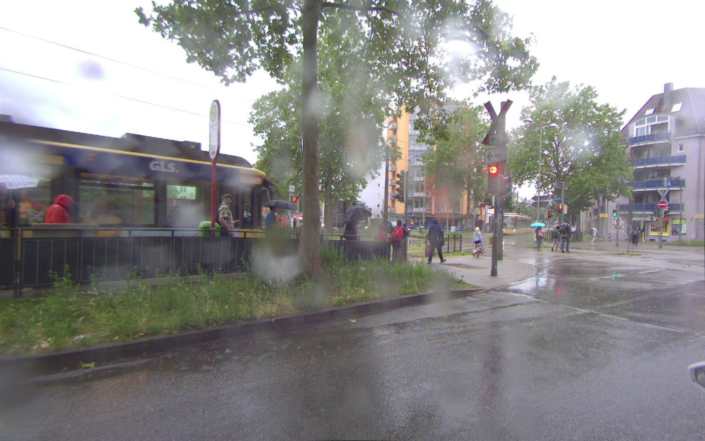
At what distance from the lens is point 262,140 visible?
85.8ft

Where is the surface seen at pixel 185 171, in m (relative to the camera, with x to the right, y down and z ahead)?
(-4.42, -1.29, 9.45)

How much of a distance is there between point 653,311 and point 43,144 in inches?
1515

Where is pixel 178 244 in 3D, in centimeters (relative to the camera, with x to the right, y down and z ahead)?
(-341, 39, 698)

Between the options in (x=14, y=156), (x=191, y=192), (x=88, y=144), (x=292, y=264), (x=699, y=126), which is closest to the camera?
(x=292, y=264)

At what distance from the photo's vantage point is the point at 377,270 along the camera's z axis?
26.3 ft

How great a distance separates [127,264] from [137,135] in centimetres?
410

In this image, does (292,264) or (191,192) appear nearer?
(292,264)

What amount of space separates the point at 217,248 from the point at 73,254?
2368 mm

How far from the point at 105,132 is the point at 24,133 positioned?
1479mm

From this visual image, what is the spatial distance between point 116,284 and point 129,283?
91cm

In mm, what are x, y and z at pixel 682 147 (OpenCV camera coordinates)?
(38411, -8519, 42390)

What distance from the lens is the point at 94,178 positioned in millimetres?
8185

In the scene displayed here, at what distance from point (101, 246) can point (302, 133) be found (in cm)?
397

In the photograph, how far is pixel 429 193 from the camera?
66857 millimetres

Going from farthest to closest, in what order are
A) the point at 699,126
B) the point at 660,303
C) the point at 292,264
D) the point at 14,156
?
the point at 699,126 > the point at 660,303 > the point at 14,156 > the point at 292,264

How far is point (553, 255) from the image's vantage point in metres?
21.2

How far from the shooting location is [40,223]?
5.58 m

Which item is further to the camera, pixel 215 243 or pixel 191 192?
pixel 191 192

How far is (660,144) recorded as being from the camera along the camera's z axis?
45.5 metres

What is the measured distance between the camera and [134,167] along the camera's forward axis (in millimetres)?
8612

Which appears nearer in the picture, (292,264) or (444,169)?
(292,264)

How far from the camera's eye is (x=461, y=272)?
1045 cm
